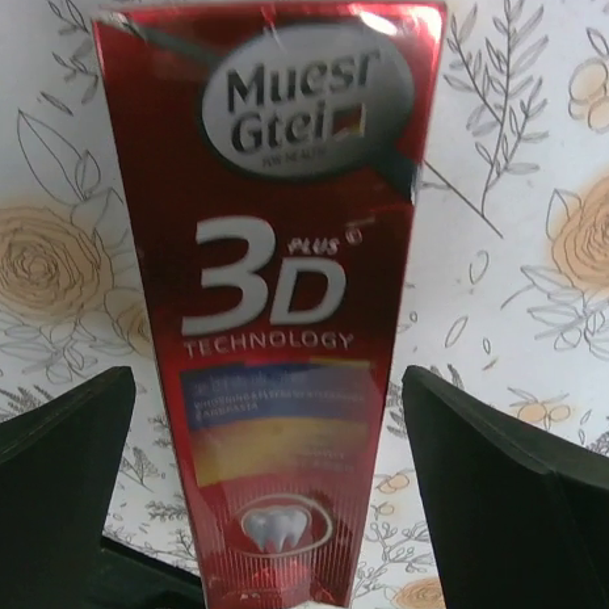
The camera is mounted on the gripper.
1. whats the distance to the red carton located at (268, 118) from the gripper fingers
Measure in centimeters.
8.0 cm
